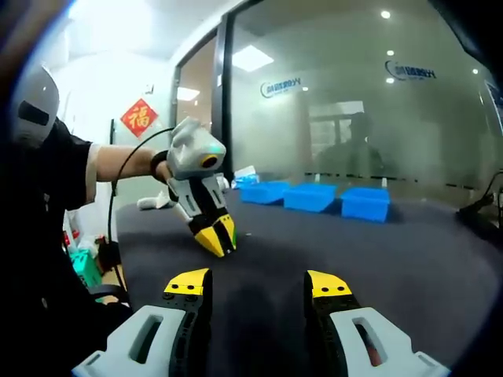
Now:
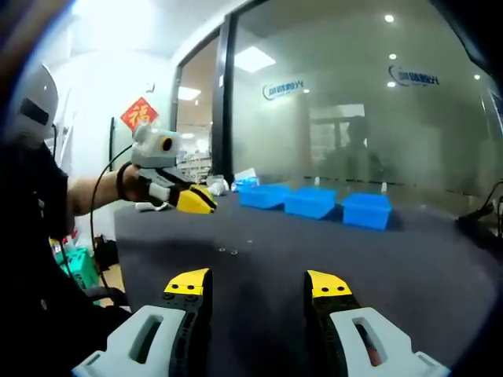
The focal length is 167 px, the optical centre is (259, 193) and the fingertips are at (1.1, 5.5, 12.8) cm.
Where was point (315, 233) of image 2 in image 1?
[315, 227]
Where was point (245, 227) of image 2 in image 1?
[245, 222]
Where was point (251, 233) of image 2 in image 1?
[251, 227]
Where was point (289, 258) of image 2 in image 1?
[289, 254]
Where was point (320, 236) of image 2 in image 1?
[319, 229]
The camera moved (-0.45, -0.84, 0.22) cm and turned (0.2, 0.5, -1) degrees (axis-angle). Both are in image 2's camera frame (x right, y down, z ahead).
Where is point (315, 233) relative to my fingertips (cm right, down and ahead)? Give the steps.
Match in image 1: (315, 227)
Lens distortion: small
With the camera's turn undone = (315, 227) rotated by (-0.2, -0.5, 1) degrees = (313, 228)
Parallax in y = 228 - 233 = -5 px, too small to triangulate
Depth by eye: about 31.8 cm
Right of the camera: about 11.4 cm
Down from the camera: about 8.1 cm
Offset = (right, down, depth) - fingertips = (11.4, 8.1, 31.8) - (1.1, 5.5, 12.8) = (10.3, 2.6, 19.0) cm
Between the fingers? no
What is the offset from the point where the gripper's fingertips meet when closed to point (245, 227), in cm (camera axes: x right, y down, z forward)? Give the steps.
Match in image 1: (245, 222)
Lens distortion: small
With the camera's turn undone = (245, 222) rotated by (-0.2, -0.5, 1) degrees = (243, 222)
Parallax in y = 222 - 227 = -5 px, too small to triangulate
Depth by eye: about 36.5 cm
Right of the camera = (x - centre x) * depth / focal length = (245 - 259) * 36.5 / 167 = -3.1 cm
Down from the camera = (y - centre y) * depth / focal length = (227 - 193) * 36.5 / 167 = 7.4 cm
Offset = (right, down, depth) - fingertips = (-3.1, 7.4, 36.5) - (1.1, 5.5, 12.8) = (-4.2, 1.9, 23.7) cm
Between the fingers? no
